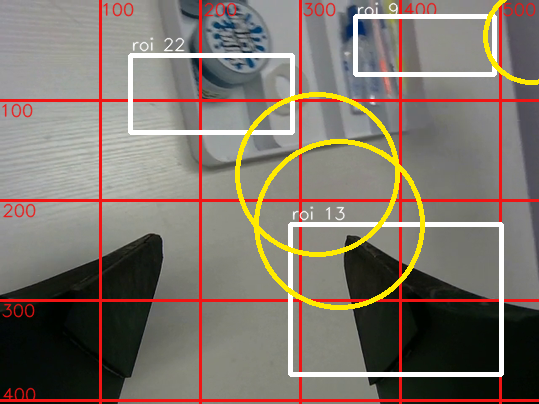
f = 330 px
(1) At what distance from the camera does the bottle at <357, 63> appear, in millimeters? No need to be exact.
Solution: 413
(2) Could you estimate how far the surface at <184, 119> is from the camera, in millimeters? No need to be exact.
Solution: 322
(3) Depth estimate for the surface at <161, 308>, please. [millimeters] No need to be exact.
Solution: 310
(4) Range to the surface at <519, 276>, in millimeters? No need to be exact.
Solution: 648
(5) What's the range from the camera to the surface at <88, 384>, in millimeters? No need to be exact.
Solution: 89
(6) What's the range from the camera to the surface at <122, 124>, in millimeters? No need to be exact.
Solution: 296
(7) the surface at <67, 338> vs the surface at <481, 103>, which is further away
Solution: surface at <481, 103>
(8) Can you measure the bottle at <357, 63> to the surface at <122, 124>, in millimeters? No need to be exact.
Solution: 291
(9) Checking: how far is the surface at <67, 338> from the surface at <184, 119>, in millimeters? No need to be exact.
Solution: 270
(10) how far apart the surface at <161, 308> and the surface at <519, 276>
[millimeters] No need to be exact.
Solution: 694
